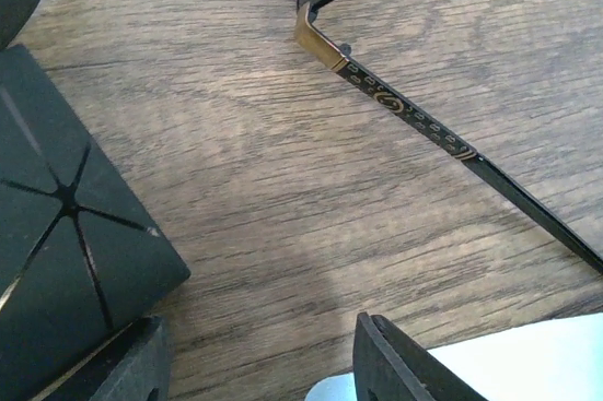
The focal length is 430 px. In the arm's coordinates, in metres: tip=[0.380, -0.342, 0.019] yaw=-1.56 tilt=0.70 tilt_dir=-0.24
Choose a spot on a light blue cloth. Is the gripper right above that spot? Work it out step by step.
Light blue cloth: pixel (541, 370)
Where the gripper would land: (255, 338)
Offset right in the picture ≈ 0.079 m
Offset up in the picture ≈ -0.011 m
Picture right, in the arm's axes = (cos(yaw), sin(yaw)) = (cos(-1.56), sin(-1.56)) = (0.011, -1.000)
Picture up, in the arm's axes = (-sin(yaw), cos(yaw)) = (1.000, 0.011)
Move = offset right × picture right + offset up × picture up = 0.079 × (0.011, -1.000) + (-0.011) × (1.000, 0.011) = (-0.010, -0.079) m
New position = tip + move = (0.380, -0.342) + (-0.010, -0.079) = (0.370, -0.421) m
Distance to move = √((-0.010)² + (-0.079)²) = 0.080 m
Lined up (within 0.02 m)? 0.080 ≥ 0.02, so no
